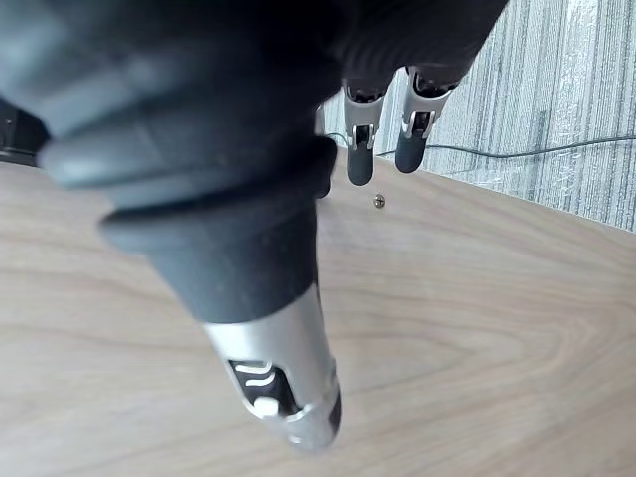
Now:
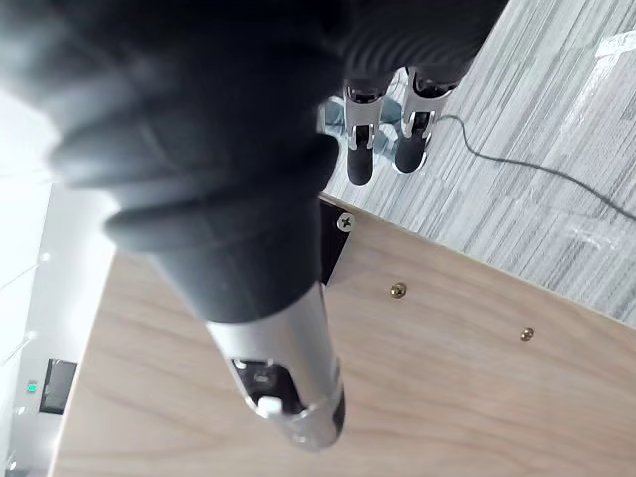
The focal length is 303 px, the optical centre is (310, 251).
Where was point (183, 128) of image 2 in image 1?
on the gripper
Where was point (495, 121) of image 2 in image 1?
hidden
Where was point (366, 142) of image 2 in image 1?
on the gripper
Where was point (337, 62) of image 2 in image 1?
on the gripper
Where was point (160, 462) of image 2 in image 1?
out of view
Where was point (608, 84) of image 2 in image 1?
hidden
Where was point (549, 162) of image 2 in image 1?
hidden
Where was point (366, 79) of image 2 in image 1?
on the gripper
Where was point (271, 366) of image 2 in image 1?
moved
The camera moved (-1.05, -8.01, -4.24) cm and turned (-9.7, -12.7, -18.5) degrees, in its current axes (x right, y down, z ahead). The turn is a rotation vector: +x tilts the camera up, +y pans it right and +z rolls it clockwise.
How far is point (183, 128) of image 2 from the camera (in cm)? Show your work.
In image 1: it moves with the camera, so can't triangulate
Depth ≈ 4.6 cm
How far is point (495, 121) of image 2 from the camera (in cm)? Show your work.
In image 1: hidden, so can't triangulate
Depth ≈ 109.1 cm
